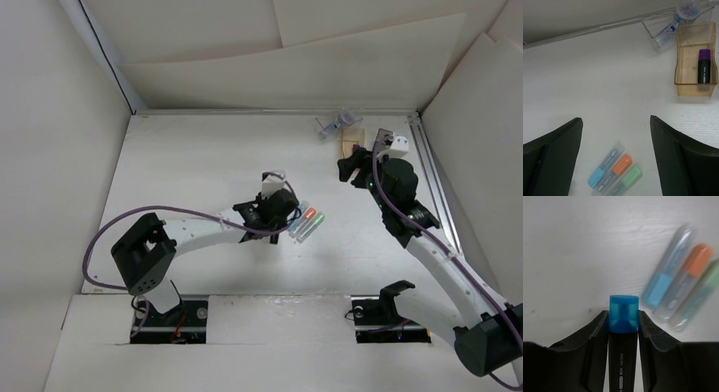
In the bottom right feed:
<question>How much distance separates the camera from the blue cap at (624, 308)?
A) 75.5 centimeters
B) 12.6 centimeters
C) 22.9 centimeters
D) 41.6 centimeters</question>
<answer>B</answer>
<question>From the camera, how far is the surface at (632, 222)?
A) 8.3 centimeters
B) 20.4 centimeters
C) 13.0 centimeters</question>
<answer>B</answer>
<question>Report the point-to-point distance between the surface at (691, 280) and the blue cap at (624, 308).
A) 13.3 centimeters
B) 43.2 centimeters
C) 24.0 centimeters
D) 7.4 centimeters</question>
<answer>A</answer>
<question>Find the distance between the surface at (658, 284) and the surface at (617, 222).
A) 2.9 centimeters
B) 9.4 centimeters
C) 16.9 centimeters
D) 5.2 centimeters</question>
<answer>B</answer>
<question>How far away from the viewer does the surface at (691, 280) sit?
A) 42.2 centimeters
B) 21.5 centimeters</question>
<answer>B</answer>
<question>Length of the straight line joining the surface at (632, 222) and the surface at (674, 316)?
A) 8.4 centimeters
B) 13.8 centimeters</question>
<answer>B</answer>
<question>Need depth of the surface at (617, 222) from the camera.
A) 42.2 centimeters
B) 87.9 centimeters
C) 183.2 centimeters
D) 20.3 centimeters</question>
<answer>D</answer>
